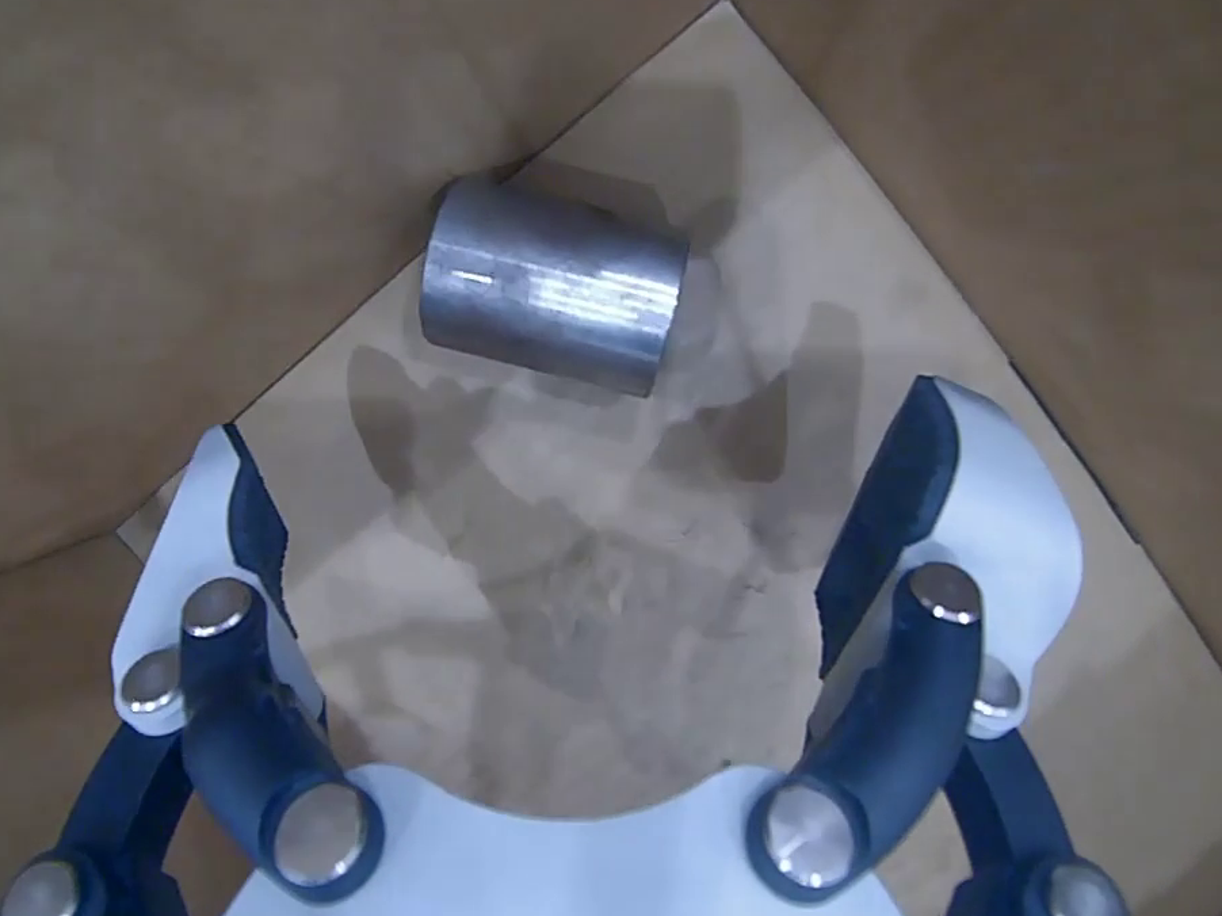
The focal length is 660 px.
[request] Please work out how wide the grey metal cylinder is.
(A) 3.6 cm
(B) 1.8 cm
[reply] A
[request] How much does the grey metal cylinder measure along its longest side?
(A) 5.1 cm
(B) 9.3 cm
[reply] A
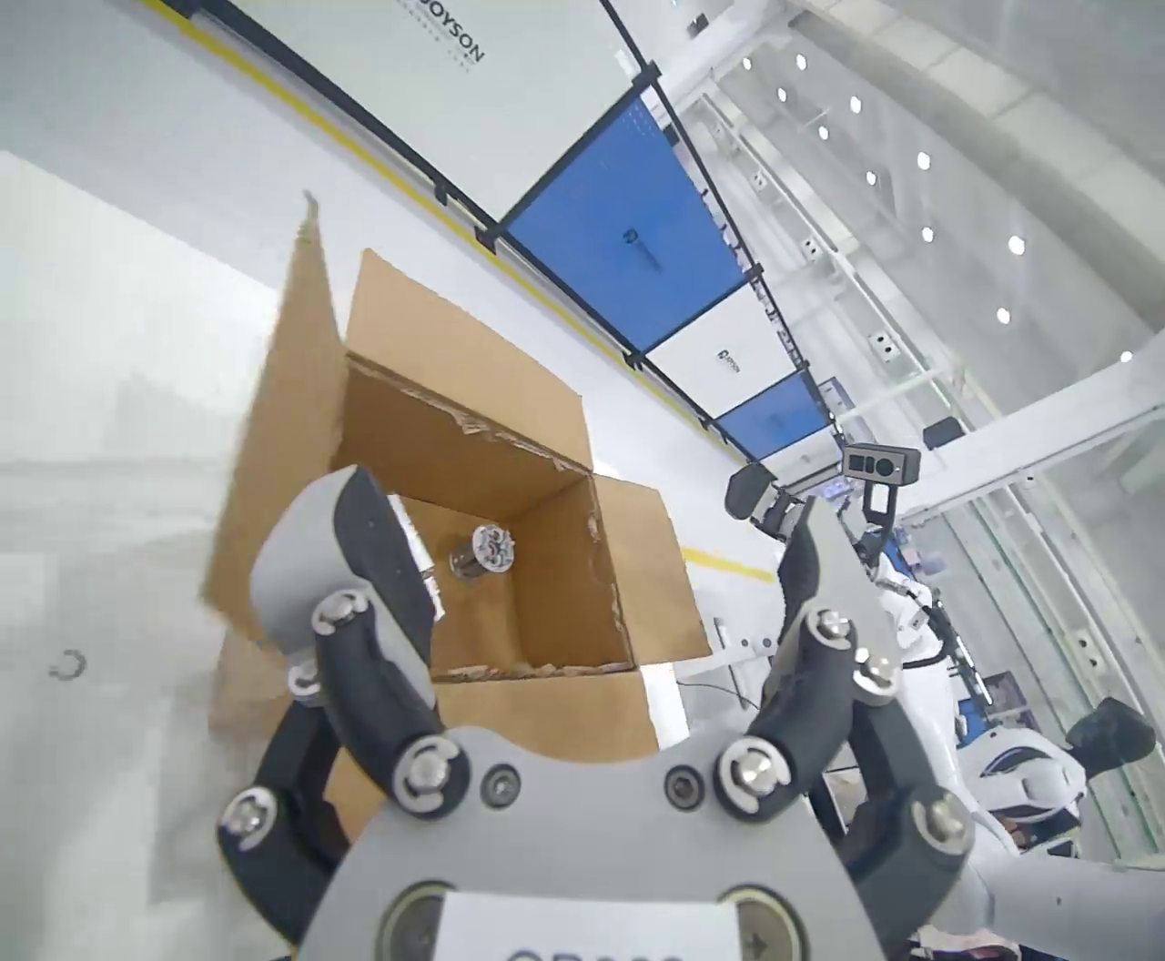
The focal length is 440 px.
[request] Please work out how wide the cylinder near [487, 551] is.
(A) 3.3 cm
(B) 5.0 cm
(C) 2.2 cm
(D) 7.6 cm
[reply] B
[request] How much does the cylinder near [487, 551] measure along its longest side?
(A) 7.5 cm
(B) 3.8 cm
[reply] A
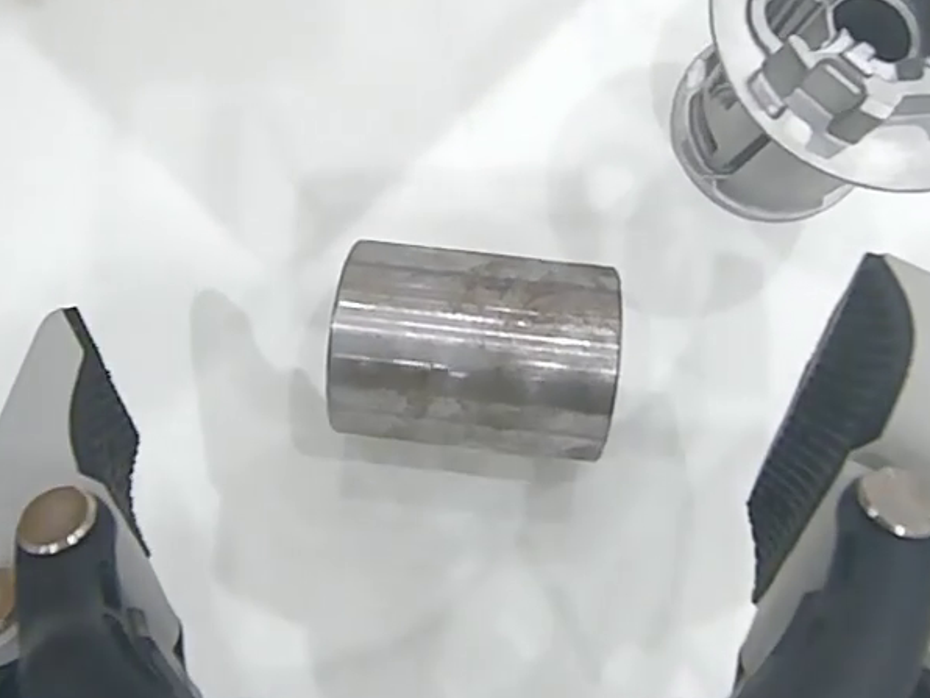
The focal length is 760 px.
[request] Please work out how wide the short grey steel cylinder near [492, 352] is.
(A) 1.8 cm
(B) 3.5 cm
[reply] B
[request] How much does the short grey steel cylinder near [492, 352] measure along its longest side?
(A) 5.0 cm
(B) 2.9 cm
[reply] A
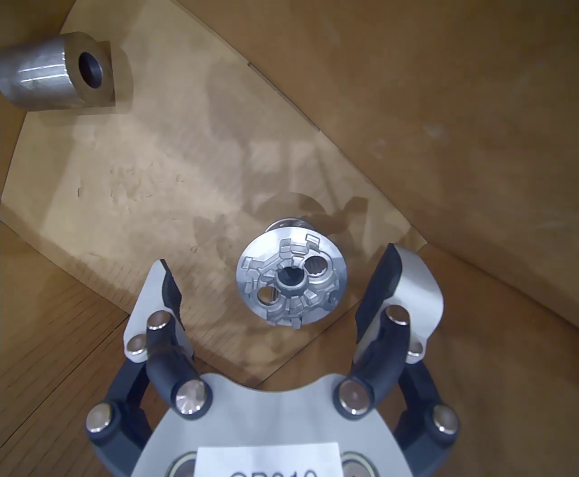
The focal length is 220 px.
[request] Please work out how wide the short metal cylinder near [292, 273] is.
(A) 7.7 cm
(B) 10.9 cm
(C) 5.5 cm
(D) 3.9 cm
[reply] C
